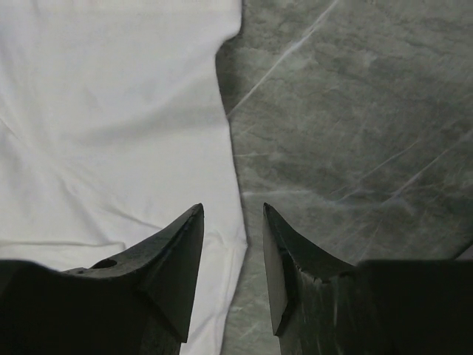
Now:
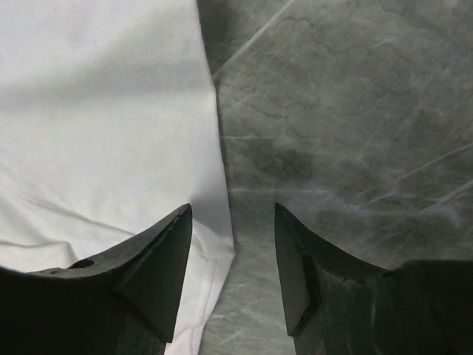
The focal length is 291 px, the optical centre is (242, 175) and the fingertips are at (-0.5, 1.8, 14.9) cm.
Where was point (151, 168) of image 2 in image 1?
[186, 180]
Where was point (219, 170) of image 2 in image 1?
[233, 179]
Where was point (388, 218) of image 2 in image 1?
[359, 210]
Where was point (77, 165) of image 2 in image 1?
[136, 180]
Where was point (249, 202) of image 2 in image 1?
[256, 203]
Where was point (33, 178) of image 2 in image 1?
[106, 191]
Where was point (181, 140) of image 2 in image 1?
[207, 159]
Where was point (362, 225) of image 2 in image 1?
[341, 217]
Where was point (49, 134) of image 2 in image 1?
[120, 159]
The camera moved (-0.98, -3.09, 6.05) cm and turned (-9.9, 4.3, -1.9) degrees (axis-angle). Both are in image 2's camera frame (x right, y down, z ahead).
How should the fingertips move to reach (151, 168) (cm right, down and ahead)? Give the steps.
Same point in image 1: (186, 180)
Lens distortion: small
Corrected for the turn = (186, 180) rotated by (9.9, -4.3, 1.9) degrees = (163, 127)
Parallax in y = 127 - 168 = -41 px
Pixels from centre = 127 - 175 = -48 px
Depth = (focal length · move down - pixels from centre · move ahead) / parallax = (291 · (-3.09) - (-48) · 6.05) / (-41) = (-899.19 - (-290.4)) / (-41) = -608.79 / (-41) = 14.8 cm
Right of the camera = (x - centre x) · depth / focal length = (151 - 242) · 14.8 / 291 = -4.6 cm
Down from the camera = (y - centre y) · depth / focal length = (168 - 175) · 14.8 / 291 = -0.4 cm
From the fingertips = (right, down, depth) - fingertips = (-4.6, -0.4, 14.8) - (-0.5, 1.8, 14.9) = (-4.1, -2.2, -0.1) cm
Is that point where the fingertips would close? no
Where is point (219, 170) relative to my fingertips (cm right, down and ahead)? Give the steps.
Same point in image 1: (233, 179)
Lens distortion: small
Corrected for the turn = (233, 179) rotated by (9.9, -4.3, 1.9) degrees = (211, 128)
Parallax in y = 128 - 170 = -42 px
Pixels from centre = 128 - 175 = -47 px
Depth = (focal length · move down - pixels from centre · move ahead) / parallax = (291 · (-3.09) - (-47) · 6.05) / (-42) = (-899.19 - (-284.35)) / (-42) = -614.84 / (-42) = 14.6 cm
Right of the camera = (x - centre x) · depth / focal length = (219 - 242) · 14.6 / 291 = -1.2 cm
Down from the camera = (y - centre y) · depth / focal length = (170 - 175) · 14.6 / 291 = -0.3 cm
From the fingertips = (right, down, depth) - fingertips = (-1.2, -0.3, 14.6) - (-0.5, 1.8, 14.9) = (-0.7, -2.1, -0.3) cm
Is that point where the fingertips would close? maybe
